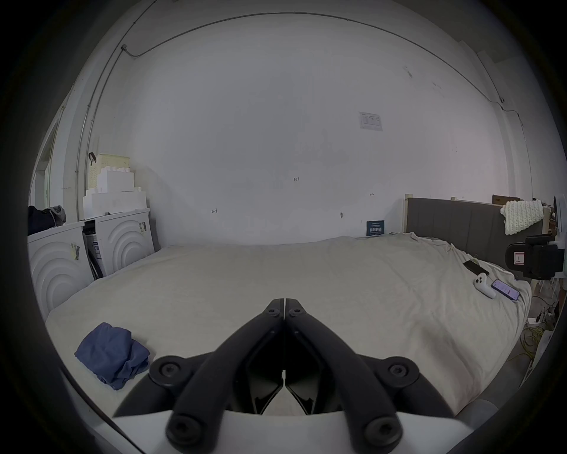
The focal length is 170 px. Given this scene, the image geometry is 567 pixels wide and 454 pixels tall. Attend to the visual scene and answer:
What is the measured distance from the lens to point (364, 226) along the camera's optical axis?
1258 millimetres

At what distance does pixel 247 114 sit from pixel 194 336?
1.393 metres

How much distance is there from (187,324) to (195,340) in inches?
2.92

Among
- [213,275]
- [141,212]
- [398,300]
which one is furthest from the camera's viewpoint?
[141,212]

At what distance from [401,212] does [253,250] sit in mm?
1278

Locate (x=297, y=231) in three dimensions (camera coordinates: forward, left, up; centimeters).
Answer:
(125.6, -9.9, -3.1)

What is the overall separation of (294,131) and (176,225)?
1226 mm

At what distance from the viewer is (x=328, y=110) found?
42.98 inches

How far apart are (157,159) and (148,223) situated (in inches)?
22.51

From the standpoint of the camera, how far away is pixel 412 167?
3.838ft

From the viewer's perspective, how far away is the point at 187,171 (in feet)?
3.836

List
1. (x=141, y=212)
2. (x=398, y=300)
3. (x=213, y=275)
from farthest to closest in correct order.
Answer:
(x=141, y=212) → (x=213, y=275) → (x=398, y=300)

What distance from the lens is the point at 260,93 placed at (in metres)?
1.058

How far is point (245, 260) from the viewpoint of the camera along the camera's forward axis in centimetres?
86.1

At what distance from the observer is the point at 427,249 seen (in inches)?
28.51

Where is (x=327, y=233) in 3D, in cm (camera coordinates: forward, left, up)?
(126.1, -33.8, -4.7)

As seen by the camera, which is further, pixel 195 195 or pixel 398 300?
pixel 195 195

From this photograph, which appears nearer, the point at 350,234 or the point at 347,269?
the point at 347,269

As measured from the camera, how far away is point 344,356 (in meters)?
0.052

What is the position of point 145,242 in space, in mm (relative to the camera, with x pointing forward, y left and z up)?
(1029, 1104, -122)

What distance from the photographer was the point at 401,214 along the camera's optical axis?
48.91 inches

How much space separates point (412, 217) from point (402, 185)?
32.6 centimetres
